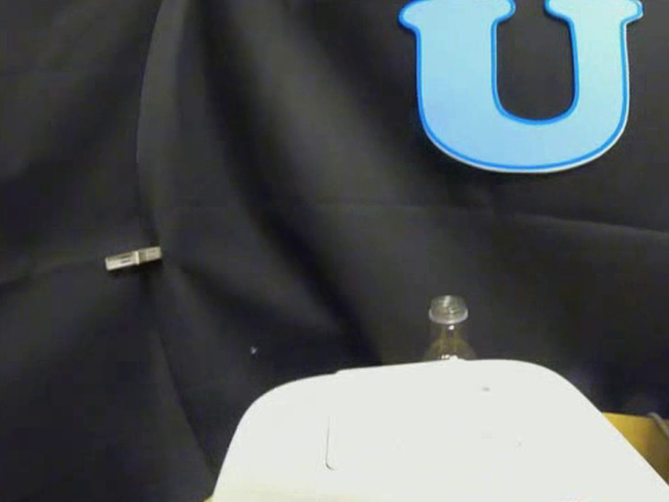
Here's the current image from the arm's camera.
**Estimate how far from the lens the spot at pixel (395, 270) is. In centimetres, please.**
61.9

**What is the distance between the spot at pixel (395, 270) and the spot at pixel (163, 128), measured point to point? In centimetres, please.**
52.8

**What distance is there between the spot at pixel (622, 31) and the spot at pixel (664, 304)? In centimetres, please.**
41.7

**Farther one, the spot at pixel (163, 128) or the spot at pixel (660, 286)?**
spot at pixel (163, 128)

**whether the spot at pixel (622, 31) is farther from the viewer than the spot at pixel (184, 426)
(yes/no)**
no

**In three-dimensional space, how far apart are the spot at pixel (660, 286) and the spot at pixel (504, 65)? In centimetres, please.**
38.4

